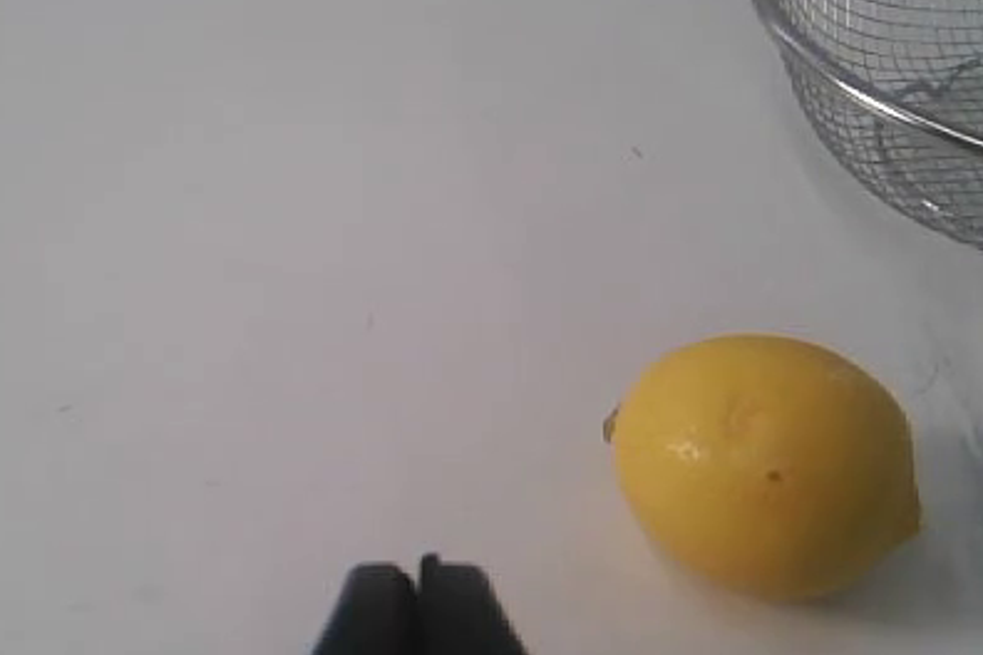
### I need the width of the lemon near [765, 462]. A rough figure will do.
2 inches, roughly.

